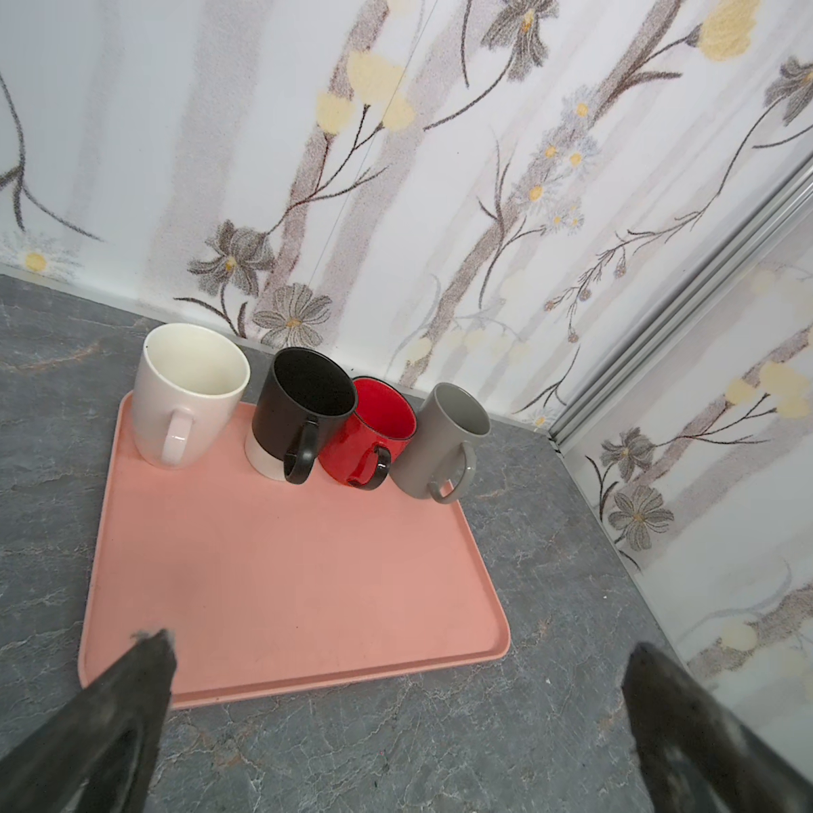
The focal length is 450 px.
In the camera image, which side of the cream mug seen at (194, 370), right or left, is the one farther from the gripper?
left
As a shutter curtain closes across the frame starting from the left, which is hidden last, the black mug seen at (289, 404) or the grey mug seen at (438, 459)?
the grey mug
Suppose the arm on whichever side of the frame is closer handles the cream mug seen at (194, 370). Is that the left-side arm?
yes
